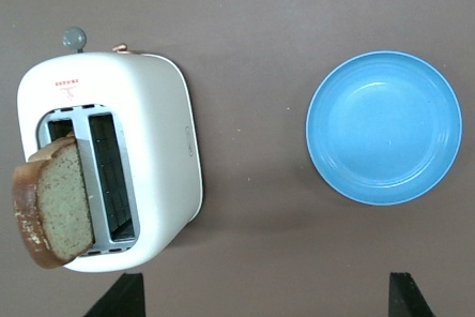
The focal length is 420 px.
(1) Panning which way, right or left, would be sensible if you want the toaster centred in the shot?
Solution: left
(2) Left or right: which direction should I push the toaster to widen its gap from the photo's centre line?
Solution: left
